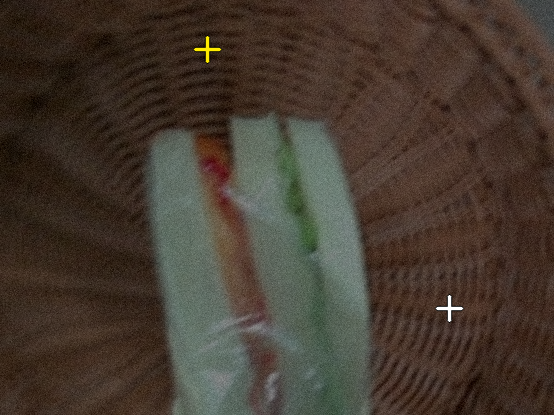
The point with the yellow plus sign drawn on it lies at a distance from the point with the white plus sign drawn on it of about 14.2 centimetres.
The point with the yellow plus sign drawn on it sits 26.3 centimetres from the camera.
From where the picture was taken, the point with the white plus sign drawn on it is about 26.3 centimetres away.
